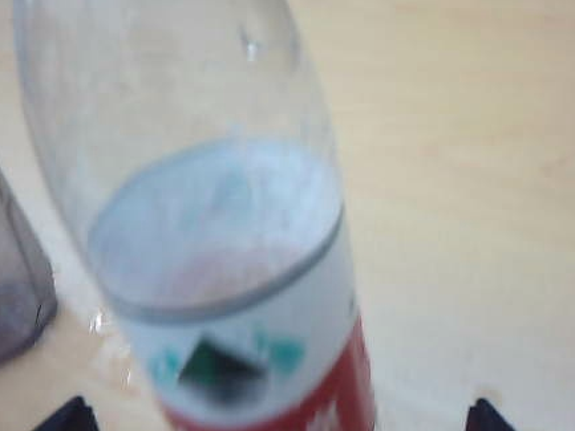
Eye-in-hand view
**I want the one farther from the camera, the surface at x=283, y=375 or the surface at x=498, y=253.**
The surface at x=498, y=253 is further.

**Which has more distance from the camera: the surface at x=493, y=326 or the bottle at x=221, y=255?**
The surface at x=493, y=326 lies farther out.

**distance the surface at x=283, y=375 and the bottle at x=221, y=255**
~36 mm

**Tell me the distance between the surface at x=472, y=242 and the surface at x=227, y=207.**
approx 212 mm

